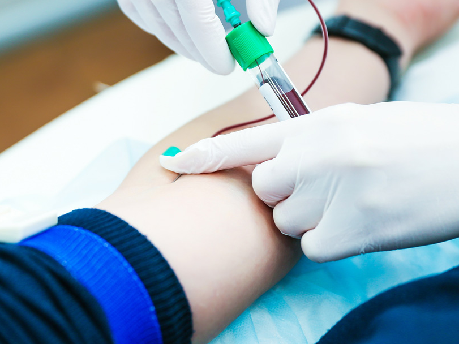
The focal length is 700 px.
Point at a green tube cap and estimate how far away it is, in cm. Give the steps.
Position in the image: (247, 44)
Edges: (234, 29), (259, 58)
Size in pixels = √((259 - 234)² + (58 - 29)²) = 38 px
Physical size ≈ 1.8 cm
Distance = focal length × physical size / size in pixels = 700 × 1.8 / 38 = 33.2 cm
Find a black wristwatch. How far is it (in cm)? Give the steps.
Position in the image: (366, 40)
Edges: (329, 18), (398, 60)
Size in pixels = √((398 - 329)² + (60 - 18)²) = 81 px
Physical size ≈ 5.2 cm
Distance = focal length × physical size / size in pixels = 700 × 5.2 / 81 = 44.9 cm
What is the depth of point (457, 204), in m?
0.291
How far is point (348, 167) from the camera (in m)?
0.289
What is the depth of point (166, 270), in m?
0.272
